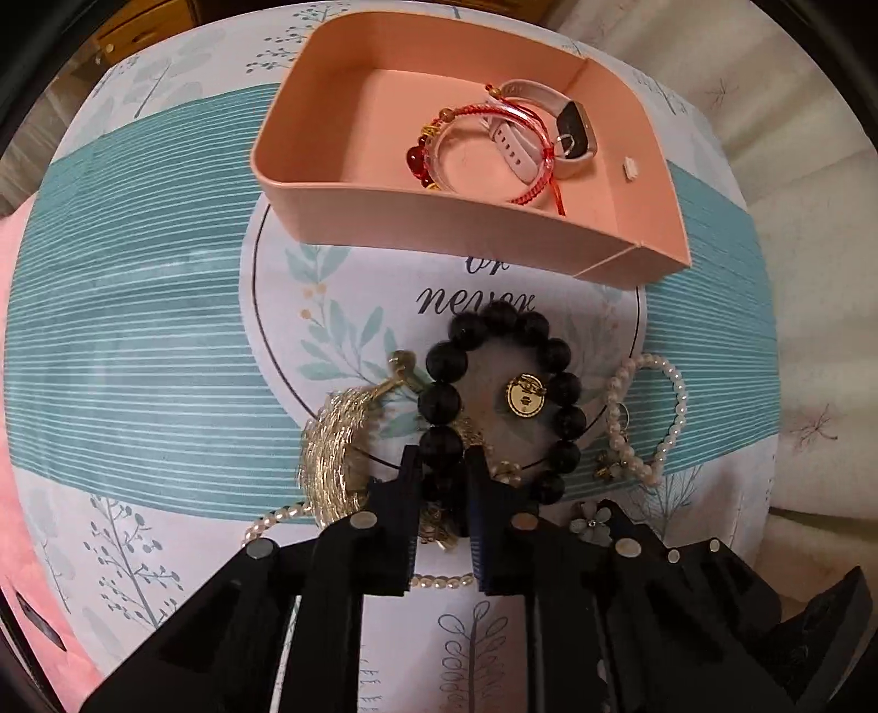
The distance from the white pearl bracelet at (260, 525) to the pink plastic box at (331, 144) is 0.17 m.
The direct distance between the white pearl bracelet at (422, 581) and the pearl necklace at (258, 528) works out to 0.08 m.
